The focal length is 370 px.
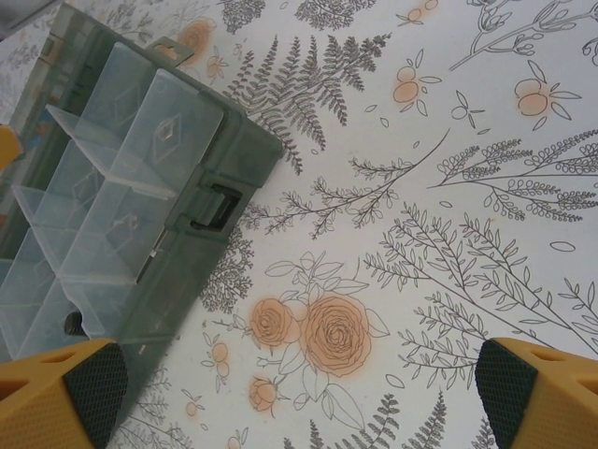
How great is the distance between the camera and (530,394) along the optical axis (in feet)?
0.244

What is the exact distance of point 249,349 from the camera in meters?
0.214

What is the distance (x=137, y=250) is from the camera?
10.36 inches

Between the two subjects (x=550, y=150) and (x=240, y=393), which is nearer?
(x=550, y=150)

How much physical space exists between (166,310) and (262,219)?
80 mm

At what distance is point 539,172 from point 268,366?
6.43 inches

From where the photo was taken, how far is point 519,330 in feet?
0.476

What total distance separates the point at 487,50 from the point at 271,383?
0.201m

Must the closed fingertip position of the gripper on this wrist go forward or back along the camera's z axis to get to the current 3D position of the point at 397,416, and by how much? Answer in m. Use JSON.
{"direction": "forward", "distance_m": 0.071}

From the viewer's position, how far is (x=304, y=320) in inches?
7.80

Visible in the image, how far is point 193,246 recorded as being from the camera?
0.691 ft

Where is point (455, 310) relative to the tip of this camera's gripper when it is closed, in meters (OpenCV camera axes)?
(0.067, 0.003, 0.065)

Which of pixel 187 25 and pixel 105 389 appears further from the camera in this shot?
pixel 187 25

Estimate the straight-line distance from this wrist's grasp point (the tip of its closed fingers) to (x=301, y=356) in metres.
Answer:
0.108

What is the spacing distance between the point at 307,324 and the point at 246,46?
19.5cm

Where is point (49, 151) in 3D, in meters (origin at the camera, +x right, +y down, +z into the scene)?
(-0.215, -0.062, 0.312)

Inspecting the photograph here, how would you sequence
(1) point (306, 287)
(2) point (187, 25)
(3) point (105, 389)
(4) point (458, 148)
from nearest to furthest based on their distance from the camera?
(3) point (105, 389) → (4) point (458, 148) → (1) point (306, 287) → (2) point (187, 25)

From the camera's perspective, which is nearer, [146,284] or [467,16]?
[467,16]

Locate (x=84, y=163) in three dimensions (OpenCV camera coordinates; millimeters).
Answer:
(-163, -46, 277)

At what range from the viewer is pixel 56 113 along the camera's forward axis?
28.1cm

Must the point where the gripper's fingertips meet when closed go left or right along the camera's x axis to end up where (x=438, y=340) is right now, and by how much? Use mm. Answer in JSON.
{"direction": "right", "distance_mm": 60}

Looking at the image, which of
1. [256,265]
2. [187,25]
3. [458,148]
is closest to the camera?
[458,148]

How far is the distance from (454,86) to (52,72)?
17.73 inches

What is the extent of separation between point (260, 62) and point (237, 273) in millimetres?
143

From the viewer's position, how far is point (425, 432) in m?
0.157

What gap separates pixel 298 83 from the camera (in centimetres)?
22.8

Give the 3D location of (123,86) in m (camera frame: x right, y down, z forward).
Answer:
(-0.128, -0.100, 0.266)
